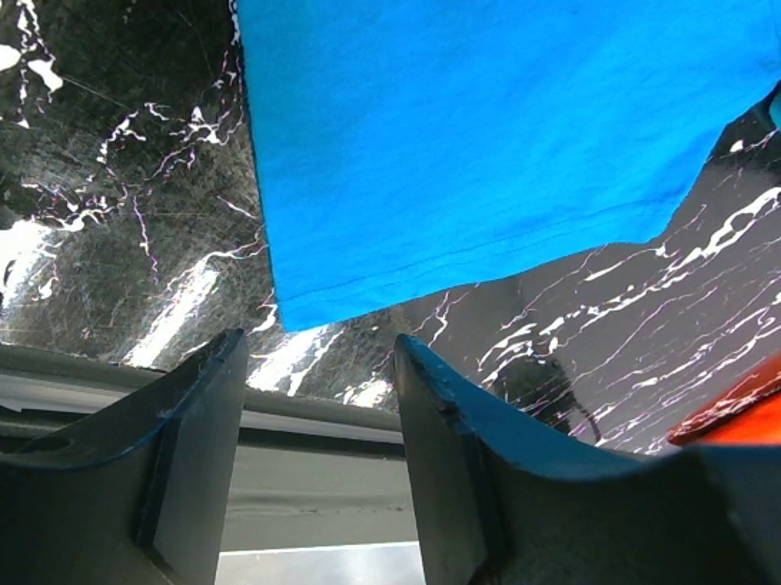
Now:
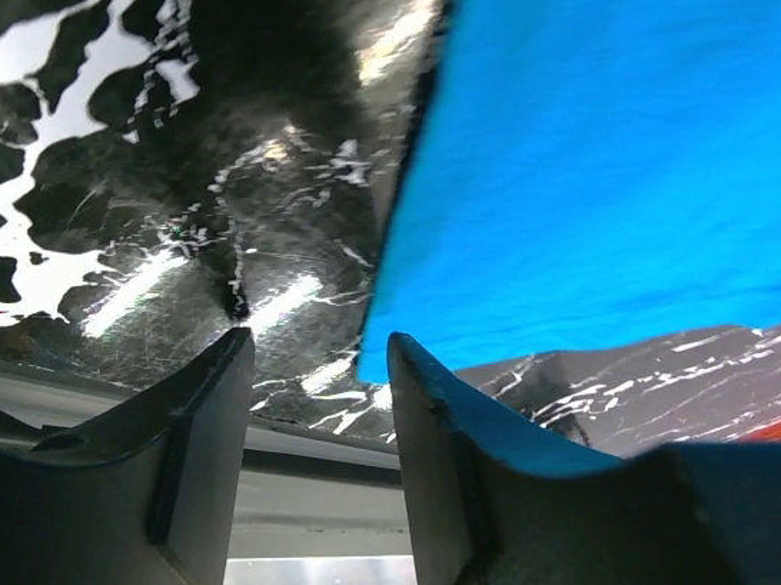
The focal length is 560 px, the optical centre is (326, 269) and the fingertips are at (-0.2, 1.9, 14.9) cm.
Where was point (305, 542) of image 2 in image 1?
[297, 525]
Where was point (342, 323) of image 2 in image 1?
[252, 276]
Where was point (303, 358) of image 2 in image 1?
[230, 315]
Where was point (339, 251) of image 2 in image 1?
[224, 205]
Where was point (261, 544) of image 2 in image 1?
[252, 529]
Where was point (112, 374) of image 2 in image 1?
[66, 344]
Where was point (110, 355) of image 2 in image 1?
[59, 325]
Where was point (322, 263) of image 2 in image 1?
[213, 219]
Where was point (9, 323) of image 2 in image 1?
out of view
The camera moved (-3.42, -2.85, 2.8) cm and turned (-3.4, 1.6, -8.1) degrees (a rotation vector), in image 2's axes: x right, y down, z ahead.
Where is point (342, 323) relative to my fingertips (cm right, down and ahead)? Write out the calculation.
Match in image 1: (252, 276)
Lens distortion: small
Without the rotation = (252, 276) rotated by (3.4, -1.6, 8.1) degrees = (238, 231)
Disparity in x = 238 − 342 = -104 px
Pixels from centre = 238 − 326 = -88 px
Depth = (focal length × move right − pixels from centre × move ahead) ÷ disparity = (560 × (-3.42) − (-88) × 2.8) ÷ (-104) = (-1915.2 − (-246.4)) ÷ (-104) = -1668.8 ÷ (-104) = 16.0 cm
Right of the camera = (x − centre x) × depth ÷ focal length = (342 − 326) × 16.0 ÷ 560 = 0.5 cm
Down from the camera = (y − centre y) × depth ÷ focal length = (323 − 269) × 16.0 ÷ 560 = 1.5 cm
From the fingertips = (right, down, depth) − fingertips = (0.5, 1.5, 16.0) − (-0.2, 1.9, 14.9) = (0.7, -0.4, 1.1) cm
Between the fingers? maybe
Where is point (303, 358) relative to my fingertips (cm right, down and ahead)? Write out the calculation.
Match in image 1: (230, 315)
Lens distortion: small
Without the rotation = (230, 315) rotated by (3.4, -1.6, 8.1) degrees = (211, 267)
Disparity in x = 211 − 303 = -92 px
Pixels from centre = 211 − 326 = -115 px
Depth = (focal length × move right − pixels from centre × move ahead) ÷ disparity = (560 × (-3.42) − (-115) × 2.8) ÷ (-92) = (-1915.2 − (-322)) ÷ (-92) = -1593.2 ÷ (-92) = 17.3 cm
Right of the camera = (x − centre x) × depth ÷ focal length = (303 − 326) × 17.3 ÷ 560 = -0.7 cm
Down from the camera = (y − centre y) × depth ÷ focal length = (358 − 269) × 17.3 ÷ 560 = 2.7 cm
From the fingertips = (right, down, depth) − fingertips = (-0.7, 2.7, 17.3) − (-0.2, 1.9, 14.9) = (-0.5, 0.8, 2.4) cm
Between the fingers? no
